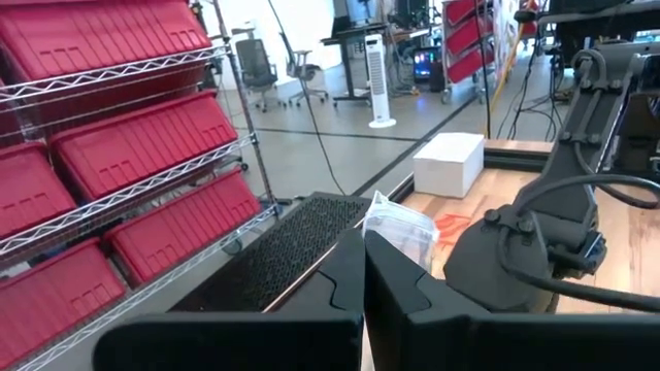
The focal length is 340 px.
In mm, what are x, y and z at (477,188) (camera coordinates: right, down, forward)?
(296, -1, 679)

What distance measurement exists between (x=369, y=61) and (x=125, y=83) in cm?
267.0

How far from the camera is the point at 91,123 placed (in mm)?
1065

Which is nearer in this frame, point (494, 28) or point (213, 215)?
point (213, 215)

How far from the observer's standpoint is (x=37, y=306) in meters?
0.945

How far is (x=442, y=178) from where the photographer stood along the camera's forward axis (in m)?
0.657

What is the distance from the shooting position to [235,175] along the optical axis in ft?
4.586

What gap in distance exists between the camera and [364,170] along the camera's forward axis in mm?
2600

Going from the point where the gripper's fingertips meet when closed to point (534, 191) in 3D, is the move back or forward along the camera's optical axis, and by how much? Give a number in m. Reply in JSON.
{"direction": "forward", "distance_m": 0.180}

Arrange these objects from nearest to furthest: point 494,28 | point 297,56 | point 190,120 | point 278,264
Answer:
point 278,264 → point 190,120 → point 494,28 → point 297,56

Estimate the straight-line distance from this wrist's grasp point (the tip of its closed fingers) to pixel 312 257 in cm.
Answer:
72.0

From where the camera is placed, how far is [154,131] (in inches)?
43.65

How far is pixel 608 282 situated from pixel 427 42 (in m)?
4.367

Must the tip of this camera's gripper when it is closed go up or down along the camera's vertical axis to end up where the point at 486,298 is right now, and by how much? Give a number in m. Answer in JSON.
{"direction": "down", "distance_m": 0.053}

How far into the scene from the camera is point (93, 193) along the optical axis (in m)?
0.964

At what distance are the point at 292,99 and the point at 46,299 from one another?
4.217m

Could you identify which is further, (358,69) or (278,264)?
(358,69)

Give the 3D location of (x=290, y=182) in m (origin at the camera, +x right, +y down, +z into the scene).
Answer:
(-0.334, -0.046, 2.648)

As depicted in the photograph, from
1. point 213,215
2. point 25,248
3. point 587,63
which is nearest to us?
point 587,63

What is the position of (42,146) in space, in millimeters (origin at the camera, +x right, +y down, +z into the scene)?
(-833, -121, 950)

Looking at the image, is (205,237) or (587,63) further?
(205,237)

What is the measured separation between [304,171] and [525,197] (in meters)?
2.562

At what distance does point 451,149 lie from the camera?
676 mm

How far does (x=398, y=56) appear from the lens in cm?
428.9

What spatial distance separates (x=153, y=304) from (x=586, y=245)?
3.957ft

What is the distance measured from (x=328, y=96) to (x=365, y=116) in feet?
3.470

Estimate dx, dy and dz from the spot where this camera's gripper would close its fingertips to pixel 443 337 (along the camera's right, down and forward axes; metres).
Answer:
(0.006, 0.002, -0.062)
